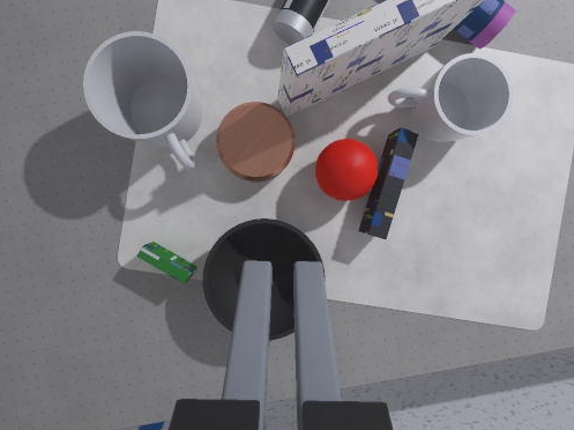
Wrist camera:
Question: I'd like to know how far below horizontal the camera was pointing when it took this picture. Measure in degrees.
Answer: 86

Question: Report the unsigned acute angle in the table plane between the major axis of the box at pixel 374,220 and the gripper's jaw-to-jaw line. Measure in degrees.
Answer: 73

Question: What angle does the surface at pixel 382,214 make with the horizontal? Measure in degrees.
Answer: 0

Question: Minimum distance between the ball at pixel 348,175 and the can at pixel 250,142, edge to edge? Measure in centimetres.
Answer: 2.6

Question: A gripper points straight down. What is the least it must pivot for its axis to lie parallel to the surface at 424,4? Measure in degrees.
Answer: 90

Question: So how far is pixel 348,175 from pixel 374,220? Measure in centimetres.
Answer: 6.4

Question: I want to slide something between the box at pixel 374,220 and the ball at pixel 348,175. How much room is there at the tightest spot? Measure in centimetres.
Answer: 0.8

